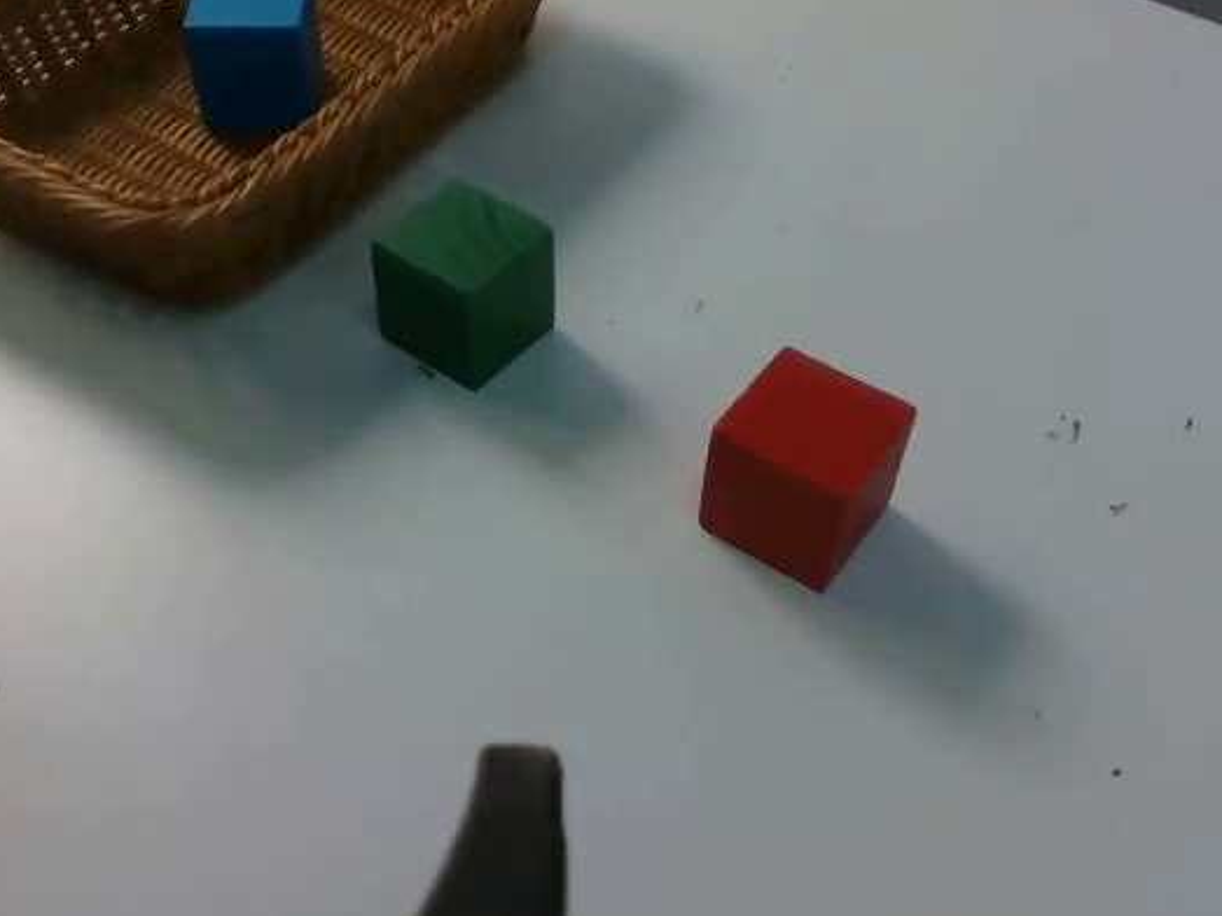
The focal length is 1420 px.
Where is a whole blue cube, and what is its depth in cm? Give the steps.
Location: (253, 22)
Endpoints: (189, 54), (317, 41)
Size in pixels = sqrt((317 - 189)^2 + (54 - 41)^2) = 129 px
Physical size: about 5.4 cm
Distance from the camera = focal length * physical size / size in pixels = 1420 * 5.4 / 129 = 59.4 cm
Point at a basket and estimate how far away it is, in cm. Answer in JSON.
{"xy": [40, 80], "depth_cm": 64.3}
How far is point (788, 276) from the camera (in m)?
0.586
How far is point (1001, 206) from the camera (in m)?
0.613
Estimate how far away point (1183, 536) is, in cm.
49.5
